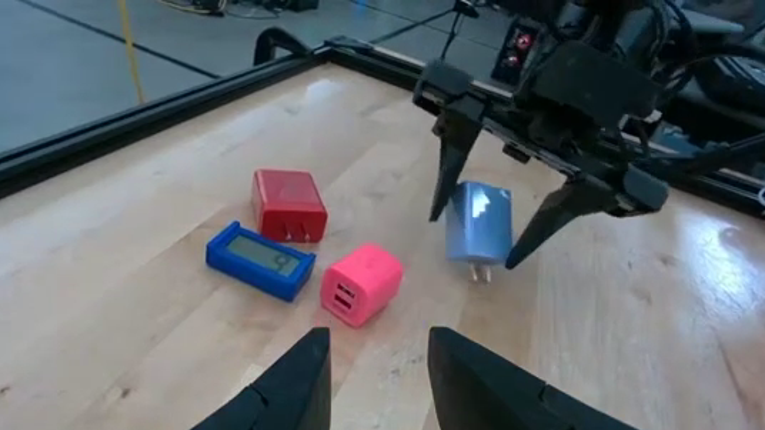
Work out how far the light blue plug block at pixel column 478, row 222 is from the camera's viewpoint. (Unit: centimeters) approx. 33.0 centimeters
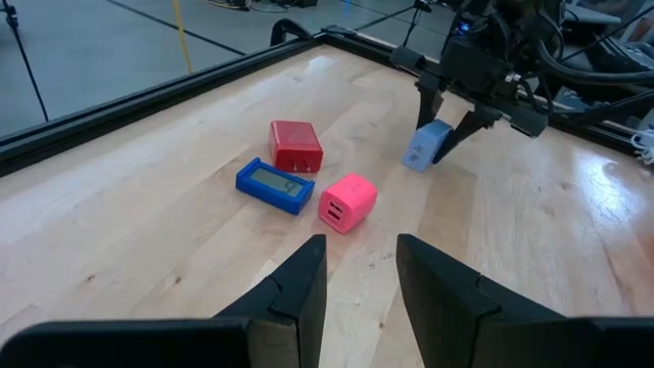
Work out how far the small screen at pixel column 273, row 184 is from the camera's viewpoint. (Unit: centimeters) approx. 29.5 centimeters
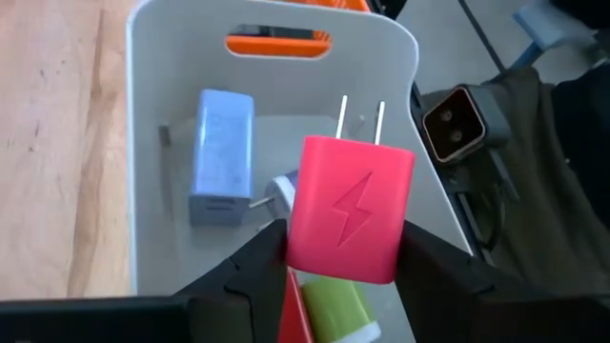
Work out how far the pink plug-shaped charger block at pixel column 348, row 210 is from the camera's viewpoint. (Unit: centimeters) approx. 8.7 centimeters
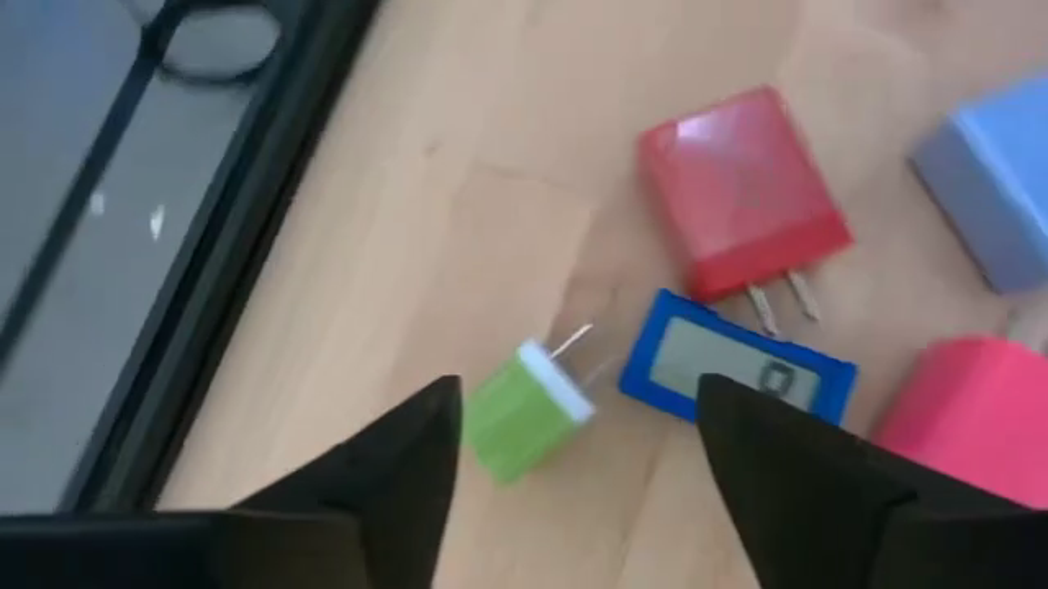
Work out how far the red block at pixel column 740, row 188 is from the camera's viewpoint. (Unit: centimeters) approx. 15.0 centimeters
